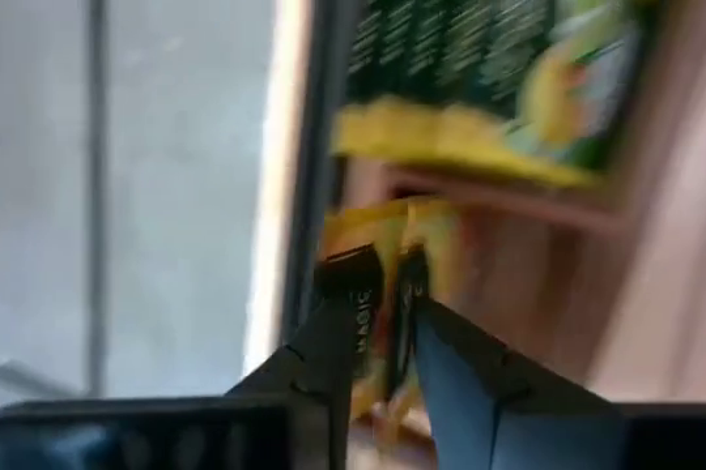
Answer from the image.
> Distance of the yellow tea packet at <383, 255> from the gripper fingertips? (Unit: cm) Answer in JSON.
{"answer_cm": 1.6}
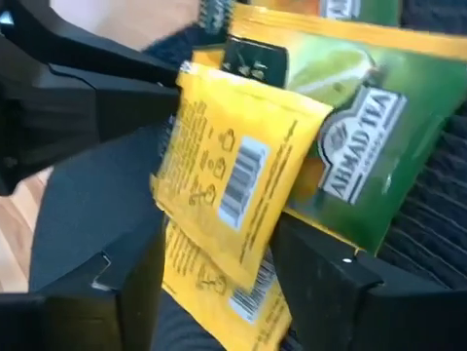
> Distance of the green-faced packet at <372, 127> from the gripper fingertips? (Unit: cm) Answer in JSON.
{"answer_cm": 5.5}
